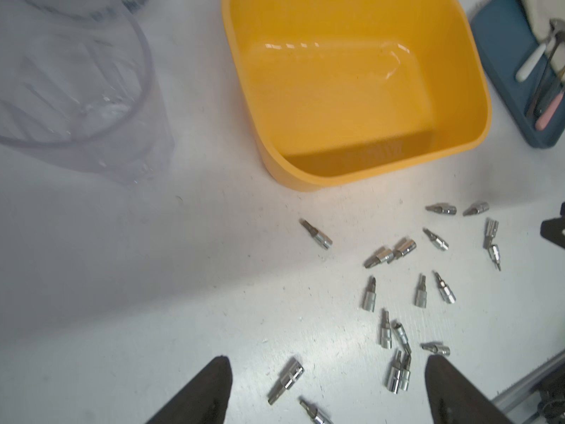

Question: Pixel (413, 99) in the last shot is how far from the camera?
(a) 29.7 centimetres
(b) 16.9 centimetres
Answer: a

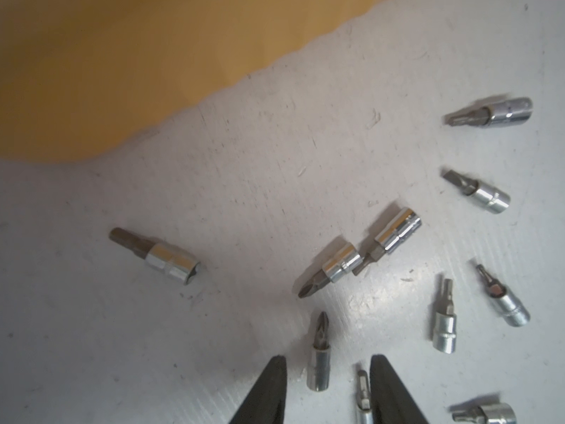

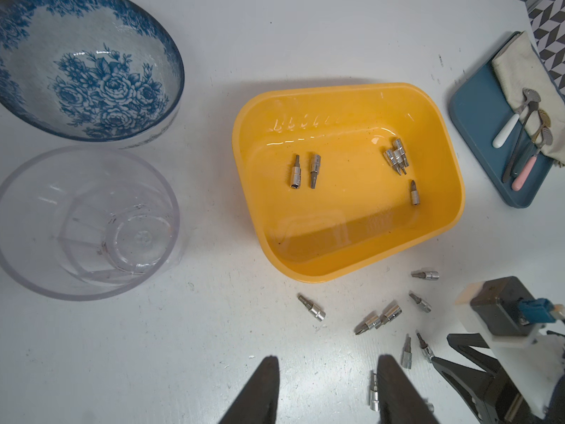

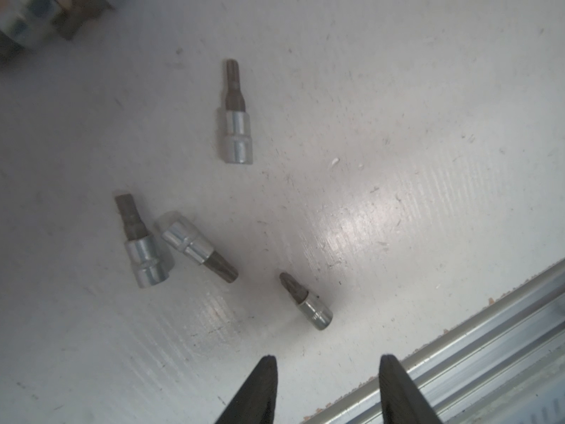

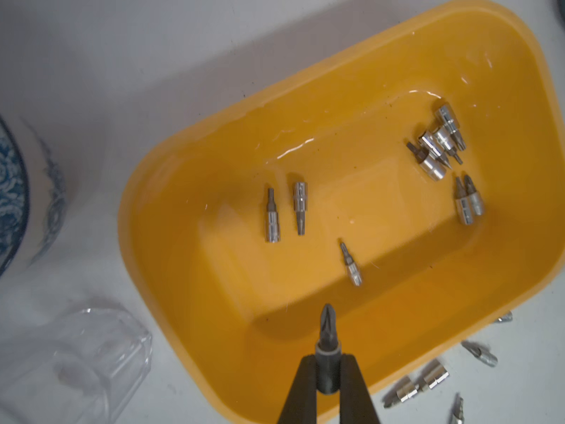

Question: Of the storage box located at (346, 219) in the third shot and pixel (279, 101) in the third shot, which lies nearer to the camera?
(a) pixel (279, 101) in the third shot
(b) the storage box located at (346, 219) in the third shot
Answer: a

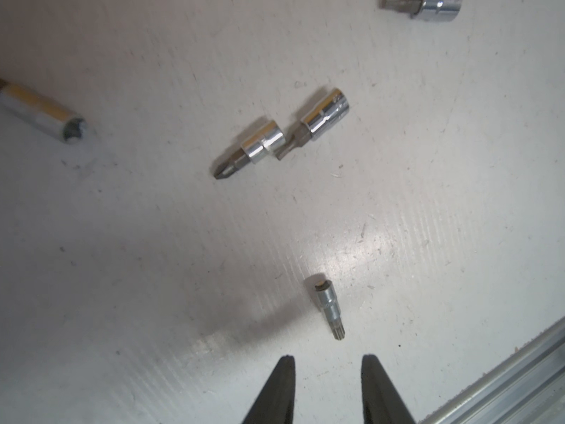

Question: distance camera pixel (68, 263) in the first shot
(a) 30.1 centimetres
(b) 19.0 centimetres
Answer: b

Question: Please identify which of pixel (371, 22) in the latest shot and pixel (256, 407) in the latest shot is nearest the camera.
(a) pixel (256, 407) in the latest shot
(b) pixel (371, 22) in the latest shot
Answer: a

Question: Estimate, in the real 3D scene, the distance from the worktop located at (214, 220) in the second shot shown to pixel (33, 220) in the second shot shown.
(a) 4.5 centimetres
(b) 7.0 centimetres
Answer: b

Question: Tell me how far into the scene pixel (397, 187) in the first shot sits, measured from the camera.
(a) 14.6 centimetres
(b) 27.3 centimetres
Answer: b

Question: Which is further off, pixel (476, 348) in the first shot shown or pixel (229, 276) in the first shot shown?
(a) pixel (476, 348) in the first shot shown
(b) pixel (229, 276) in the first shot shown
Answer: a

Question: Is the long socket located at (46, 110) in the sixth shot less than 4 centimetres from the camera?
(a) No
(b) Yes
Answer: a

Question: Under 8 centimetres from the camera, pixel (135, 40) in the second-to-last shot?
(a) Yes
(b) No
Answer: b

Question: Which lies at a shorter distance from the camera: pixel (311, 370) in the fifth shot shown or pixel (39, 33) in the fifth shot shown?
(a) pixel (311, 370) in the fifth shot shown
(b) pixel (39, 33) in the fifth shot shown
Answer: a

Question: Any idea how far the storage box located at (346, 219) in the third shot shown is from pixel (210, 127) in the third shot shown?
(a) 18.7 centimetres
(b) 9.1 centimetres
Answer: a

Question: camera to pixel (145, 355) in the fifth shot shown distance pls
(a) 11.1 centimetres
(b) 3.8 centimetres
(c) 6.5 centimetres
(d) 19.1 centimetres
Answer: d

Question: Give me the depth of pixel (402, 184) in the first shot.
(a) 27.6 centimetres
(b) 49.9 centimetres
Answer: a

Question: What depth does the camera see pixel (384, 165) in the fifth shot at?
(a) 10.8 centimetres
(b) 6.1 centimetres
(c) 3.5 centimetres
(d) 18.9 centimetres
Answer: d

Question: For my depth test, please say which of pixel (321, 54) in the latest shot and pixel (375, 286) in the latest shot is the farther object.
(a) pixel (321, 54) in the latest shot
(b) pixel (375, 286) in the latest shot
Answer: b

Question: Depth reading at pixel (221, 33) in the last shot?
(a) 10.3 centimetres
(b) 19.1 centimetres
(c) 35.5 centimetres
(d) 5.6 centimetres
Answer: a

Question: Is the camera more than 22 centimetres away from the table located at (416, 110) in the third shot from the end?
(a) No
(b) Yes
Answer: a

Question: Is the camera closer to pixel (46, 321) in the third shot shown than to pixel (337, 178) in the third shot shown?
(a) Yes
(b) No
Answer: a

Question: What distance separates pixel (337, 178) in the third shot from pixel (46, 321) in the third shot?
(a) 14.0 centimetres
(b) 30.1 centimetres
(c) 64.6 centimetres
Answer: b

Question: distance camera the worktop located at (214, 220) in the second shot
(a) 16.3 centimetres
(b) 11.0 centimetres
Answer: b

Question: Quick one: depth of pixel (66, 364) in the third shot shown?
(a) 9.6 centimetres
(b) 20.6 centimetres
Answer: b

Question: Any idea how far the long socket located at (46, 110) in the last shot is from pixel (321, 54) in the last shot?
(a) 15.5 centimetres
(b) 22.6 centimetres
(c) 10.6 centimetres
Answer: c

